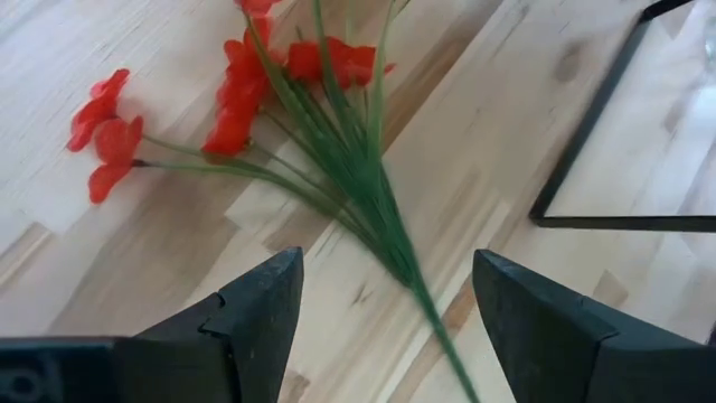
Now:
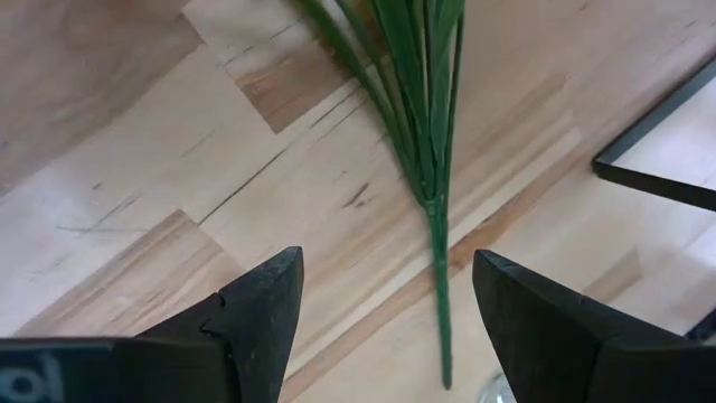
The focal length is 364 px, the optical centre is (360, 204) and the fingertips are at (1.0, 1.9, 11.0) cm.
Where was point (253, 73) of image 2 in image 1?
[272, 235]
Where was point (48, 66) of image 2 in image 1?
[157, 271]
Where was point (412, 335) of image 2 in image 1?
[441, 397]
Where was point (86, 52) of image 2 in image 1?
[175, 256]
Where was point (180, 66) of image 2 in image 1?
[229, 245]
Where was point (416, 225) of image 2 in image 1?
[410, 304]
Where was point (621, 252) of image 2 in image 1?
[595, 278]
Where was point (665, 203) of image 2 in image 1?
[610, 233]
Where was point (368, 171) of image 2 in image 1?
[362, 275]
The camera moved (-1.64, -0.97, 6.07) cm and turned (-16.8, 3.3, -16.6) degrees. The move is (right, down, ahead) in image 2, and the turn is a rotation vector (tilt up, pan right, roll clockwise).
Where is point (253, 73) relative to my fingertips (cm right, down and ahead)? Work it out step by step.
Same point in image 1: (272, 235)
Lens distortion: small
Corrected for the turn = (272, 235) rotated by (16.8, -3.3, 16.6) degrees = (257, 97)
Parallax in y = 97 - 73 = 24 px
Pixels from centre = 97 - 204 = -107 px
Depth = (focal length * move down - pixels from centre * move ahead) / parallax = (364 * (-0.97) - (-107) * 6.07) / 24 = (-353.08 - (-649.49)) / 24 = 296.41 / 24 = 12.4 cm
Right of the camera = (x - centre x) * depth / focal length = (253 - 360) * 12.4 / 364 = -3.6 cm
Down from the camera = (y - centre y) * depth / focal length = (73 - 204) * 12.4 / 364 = -4.5 cm
Offset = (right, down, depth) - fingertips = (-3.6, -4.5, 12.4) - (1.0, 1.9, 11.0) = (-4.6, -6.4, 1.4) cm
Between the fingers? no
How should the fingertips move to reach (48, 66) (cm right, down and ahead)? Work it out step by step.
Same point in image 1: (157, 271)
Lens distortion: small
Corrected for the turn = (157, 271) rotated by (16.8, -3.3, 16.6) degrees = (130, 98)
Parallax in x = 130 - 48 = 82 px
Pixels from centre = 130 - 360 = -230 px
Depth = (focal length * move right - pixels from centre * move ahead) / parallax = (364 * (-1.64) - (-230) * 6.07) / 82 = (-596.96 - (-1396.1)) / 82 = 799.14 / 82 = 9.7 cm
Right of the camera = (x - centre x) * depth / focal length = (48 - 360) * 9.7 / 364 = -8.3 cm
Down from the camera = (y - centre y) * depth / focal length = (66 - 204) * 9.7 / 364 = -3.7 cm
Offset = (right, down, depth) - fingertips = (-8.3, -3.7, 9.7) - (1.0, 1.9, 11.0) = (-9.3, -5.6, -1.3) cm
Between the fingers? no
